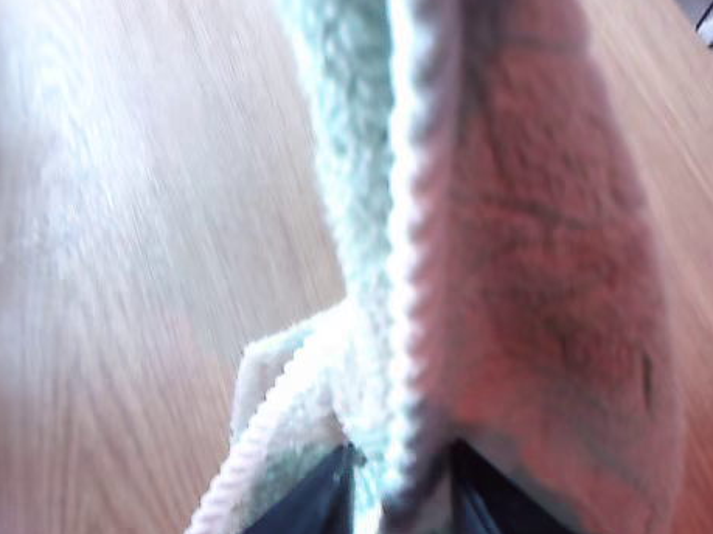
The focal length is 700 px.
From the lens, the towel at (538, 244) is about 11.3 cm away.
Depth-wise, point (177, 17) exceeds point (171, 280) by 7.0 cm.
The distance between the camera and point (605, 421) comes out to 13.8 cm.
In camera coordinates, point (193, 79) has a depth of 35.9 cm.
Looking through the camera, point (106, 28) is about 40.3 cm away.
